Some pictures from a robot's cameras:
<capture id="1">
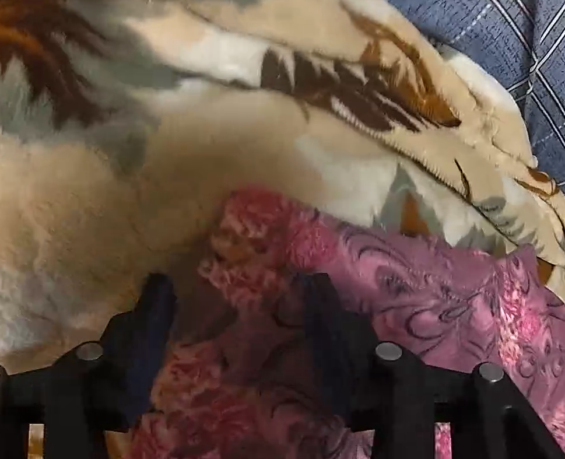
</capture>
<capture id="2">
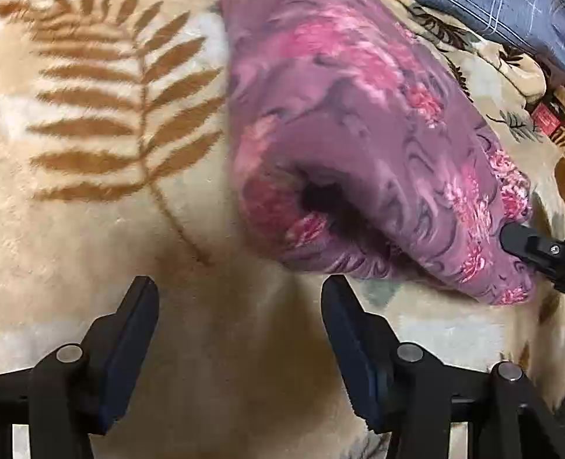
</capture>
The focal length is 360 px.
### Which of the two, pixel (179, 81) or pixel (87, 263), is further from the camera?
That's pixel (179, 81).

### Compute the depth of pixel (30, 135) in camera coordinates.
Close to 11.8 cm.

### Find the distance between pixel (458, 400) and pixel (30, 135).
It's about 17.2 cm.

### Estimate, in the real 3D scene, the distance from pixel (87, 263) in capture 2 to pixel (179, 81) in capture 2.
It's about 9.7 cm.

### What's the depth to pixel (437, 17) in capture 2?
The camera is 39.3 cm from pixel (437, 17) in capture 2.

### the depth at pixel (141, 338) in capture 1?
Maybe 7.8 cm.

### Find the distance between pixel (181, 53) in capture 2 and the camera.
Around 16.4 cm.

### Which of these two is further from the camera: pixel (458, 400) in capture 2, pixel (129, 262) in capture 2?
I think pixel (129, 262) in capture 2.

